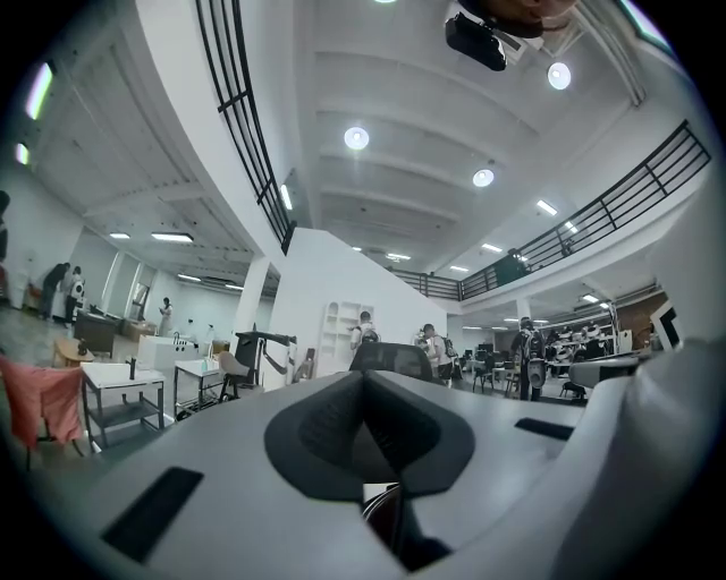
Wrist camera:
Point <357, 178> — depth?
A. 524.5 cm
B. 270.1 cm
A.
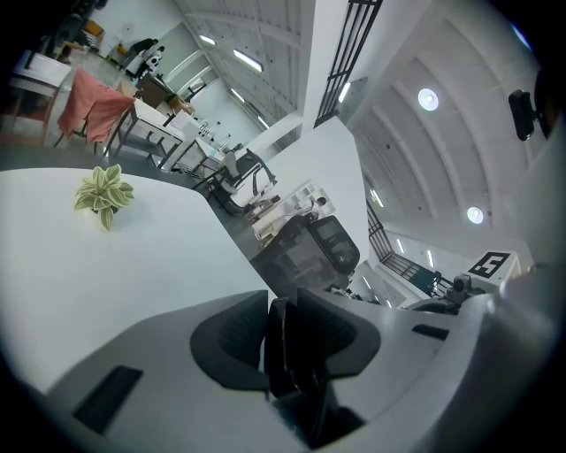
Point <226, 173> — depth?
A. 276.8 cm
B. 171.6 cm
B.
